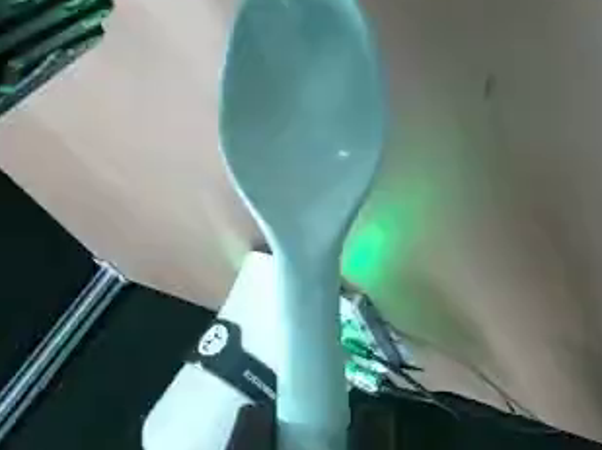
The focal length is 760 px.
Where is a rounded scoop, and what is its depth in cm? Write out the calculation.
Location: (304, 86)
Edge pixels: (223, 105), (382, 105)
Size in pixels = 382 − 223 = 159 px
Actual size ≈ 3.2 cm
Distance from the camera = focal length × actual size / size in pixels = 760 × 3.2 / 159 = 15.3 cm
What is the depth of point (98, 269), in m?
1.377
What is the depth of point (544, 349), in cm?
66.8
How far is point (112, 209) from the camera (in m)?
1.052
